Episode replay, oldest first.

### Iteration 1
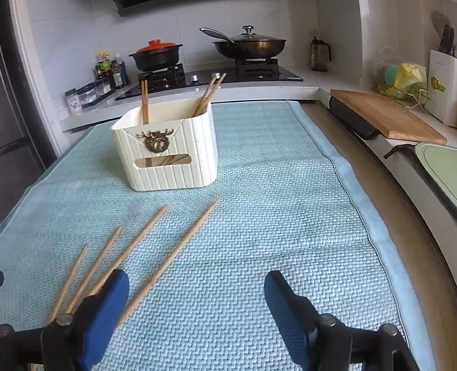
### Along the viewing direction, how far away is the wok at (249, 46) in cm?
82.1


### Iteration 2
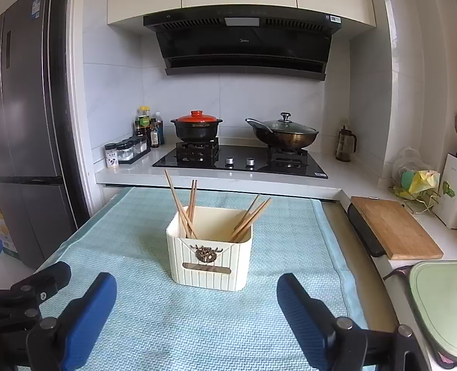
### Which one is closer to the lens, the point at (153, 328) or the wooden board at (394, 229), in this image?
point at (153, 328)

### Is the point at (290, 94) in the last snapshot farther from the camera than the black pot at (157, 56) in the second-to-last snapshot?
yes

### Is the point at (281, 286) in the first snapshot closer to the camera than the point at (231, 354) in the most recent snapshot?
yes

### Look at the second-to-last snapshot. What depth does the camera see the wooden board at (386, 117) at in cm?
44.1

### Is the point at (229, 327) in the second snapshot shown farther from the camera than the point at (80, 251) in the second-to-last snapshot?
yes

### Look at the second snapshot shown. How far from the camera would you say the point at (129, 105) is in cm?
120.3

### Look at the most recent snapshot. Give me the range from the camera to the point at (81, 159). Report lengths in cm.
84.2

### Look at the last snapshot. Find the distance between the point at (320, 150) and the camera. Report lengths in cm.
136.1

